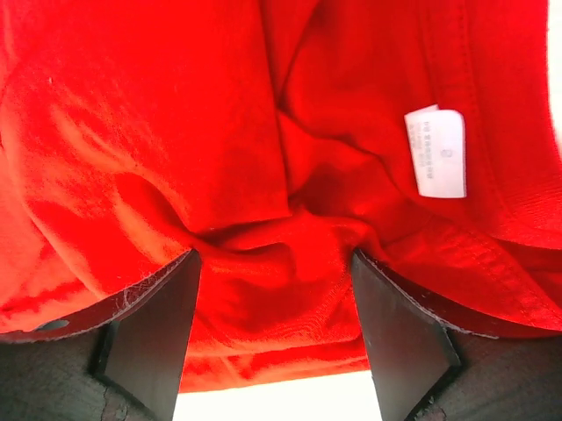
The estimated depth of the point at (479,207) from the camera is 119 millimetres.
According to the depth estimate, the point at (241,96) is 123 millimetres from the camera.
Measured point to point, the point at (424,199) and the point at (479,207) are 18 millimetres apart.
